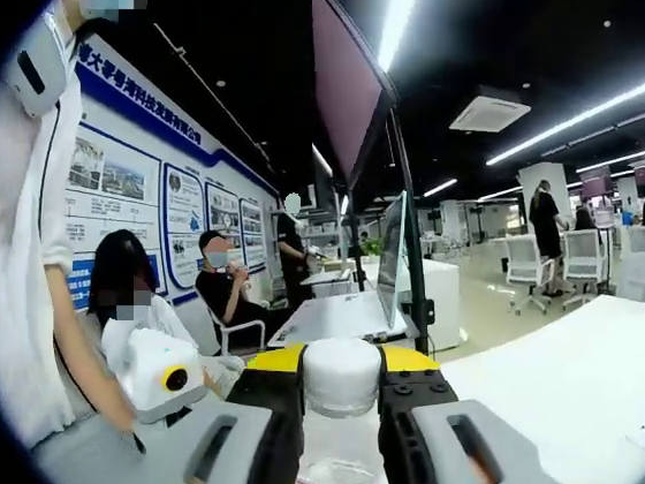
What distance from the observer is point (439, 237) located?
189.00 inches

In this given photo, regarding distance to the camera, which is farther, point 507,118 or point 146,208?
point 507,118

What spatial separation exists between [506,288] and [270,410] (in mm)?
4145

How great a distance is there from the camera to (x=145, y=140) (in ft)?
4.579

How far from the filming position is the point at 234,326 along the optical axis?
4.669ft

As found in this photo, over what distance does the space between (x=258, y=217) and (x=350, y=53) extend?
4.051 meters

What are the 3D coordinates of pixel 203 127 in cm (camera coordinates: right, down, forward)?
(-140.5, -131.2, 233.8)

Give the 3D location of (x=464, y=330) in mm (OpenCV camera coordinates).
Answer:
(1499, 952, 2140)

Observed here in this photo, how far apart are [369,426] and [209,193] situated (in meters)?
2.695

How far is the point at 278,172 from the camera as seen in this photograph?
490.2 cm

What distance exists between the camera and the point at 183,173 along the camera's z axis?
198.1 centimetres

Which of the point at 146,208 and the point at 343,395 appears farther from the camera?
the point at 146,208

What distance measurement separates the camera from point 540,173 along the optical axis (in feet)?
11.401

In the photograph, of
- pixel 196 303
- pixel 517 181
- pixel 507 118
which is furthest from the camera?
pixel 517 181

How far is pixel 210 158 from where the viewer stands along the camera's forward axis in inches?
99.44

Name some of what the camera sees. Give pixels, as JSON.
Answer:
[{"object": "water bottle", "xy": [339, 445]}]

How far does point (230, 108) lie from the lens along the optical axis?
2.466 m

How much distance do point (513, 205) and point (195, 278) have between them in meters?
5.984
